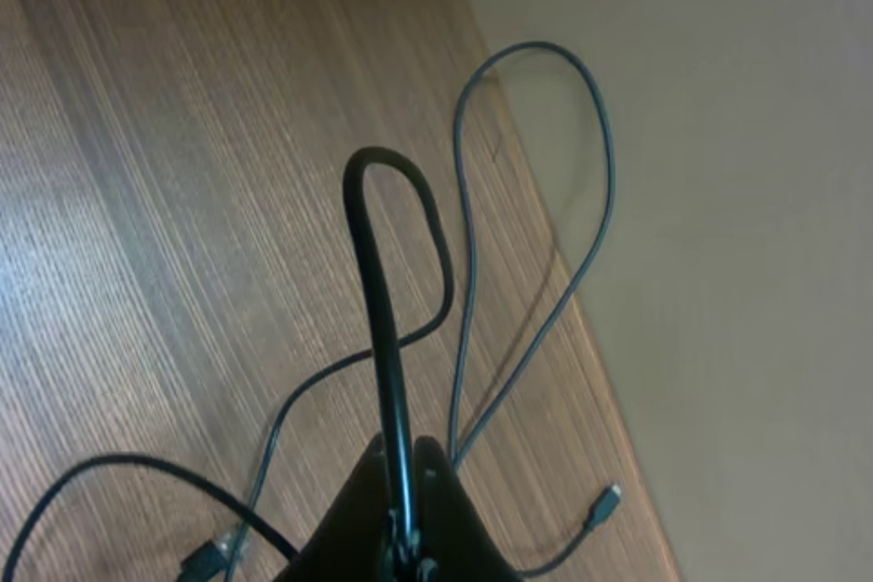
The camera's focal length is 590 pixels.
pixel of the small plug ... (603, 504)
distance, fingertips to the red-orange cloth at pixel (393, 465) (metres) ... not visible
